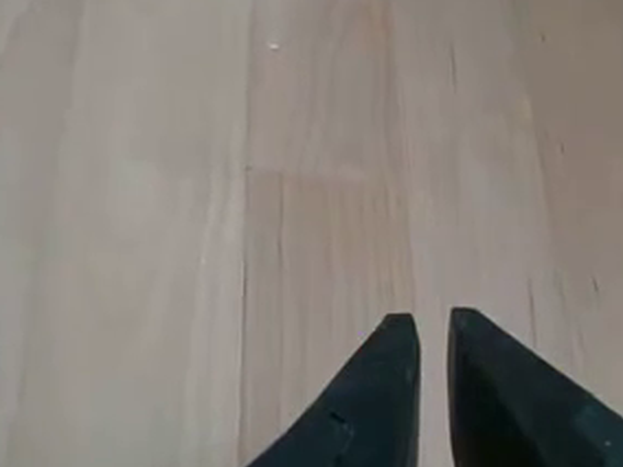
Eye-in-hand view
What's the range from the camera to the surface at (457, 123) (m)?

Around 0.220 m

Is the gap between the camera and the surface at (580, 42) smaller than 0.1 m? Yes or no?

No

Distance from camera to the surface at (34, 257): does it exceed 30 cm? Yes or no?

No

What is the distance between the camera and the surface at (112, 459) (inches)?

Around 6.1 in

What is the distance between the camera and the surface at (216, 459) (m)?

Around 0.160 m

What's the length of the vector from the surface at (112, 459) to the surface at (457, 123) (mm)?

Around 137 mm

